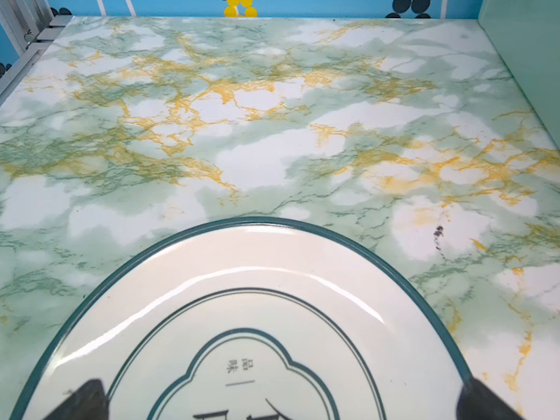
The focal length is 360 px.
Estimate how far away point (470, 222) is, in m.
0.214
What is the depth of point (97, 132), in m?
0.267
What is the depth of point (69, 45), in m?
0.344
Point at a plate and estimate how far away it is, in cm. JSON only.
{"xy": [281, 369], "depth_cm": 16.0}
